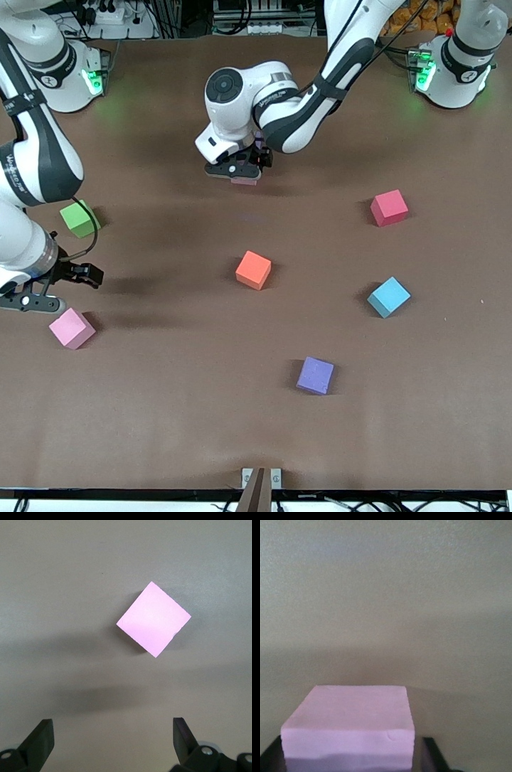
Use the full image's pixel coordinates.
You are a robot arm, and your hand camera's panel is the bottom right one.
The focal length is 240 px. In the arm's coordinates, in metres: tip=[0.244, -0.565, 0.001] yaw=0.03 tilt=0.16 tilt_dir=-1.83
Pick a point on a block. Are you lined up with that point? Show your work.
Block: pixel (347, 724)
Going straight down, the gripper lands at: (356, 750)
Gap right in the picture ≈ 0.002 m
Gap up in the picture ≈ 0.043 m
Picture right, in the arm's axes = (cos(yaw), sin(yaw)) = (cos(0.03), sin(0.03)) = (1.000, 0.030)
Picture up, in the arm's axes = (-sin(yaw), cos(yaw)) = (-0.030, 1.000)
Move = gap right · picture right + gap up · picture up = 0.002 · (1.000, 0.030) + 0.043 · (-0.030, 1.000) = (0.001, 0.043) m
Target = tip + move = (0.244, -0.565) + (0.001, 0.043) = (0.245, -0.522) m
Distance to move = √(0.001² + 0.043²) = 0.043 m
Lined up (within 0.02 m)? 0.043 ≥ 0.02, so no
